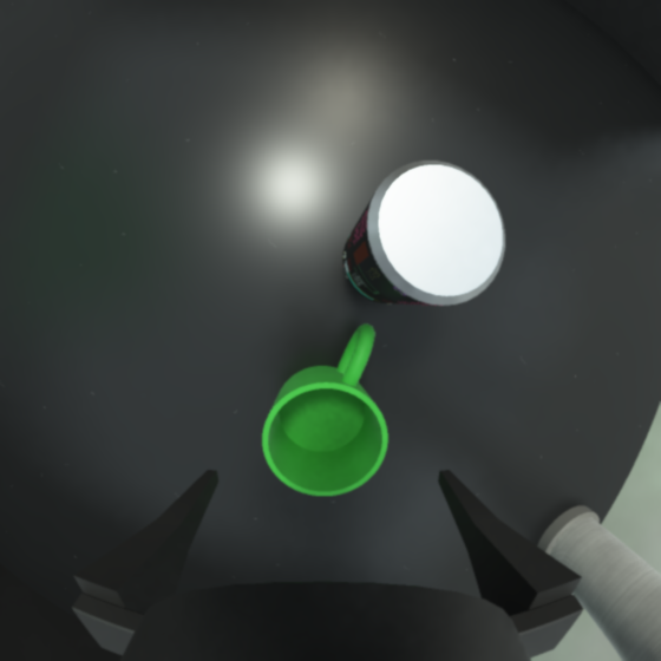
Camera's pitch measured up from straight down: 6 degrees
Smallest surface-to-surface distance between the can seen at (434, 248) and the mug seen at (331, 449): 0.7 in
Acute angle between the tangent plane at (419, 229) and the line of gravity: 90 degrees
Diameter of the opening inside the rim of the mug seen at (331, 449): 2.8 in
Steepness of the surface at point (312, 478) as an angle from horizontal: 88 degrees
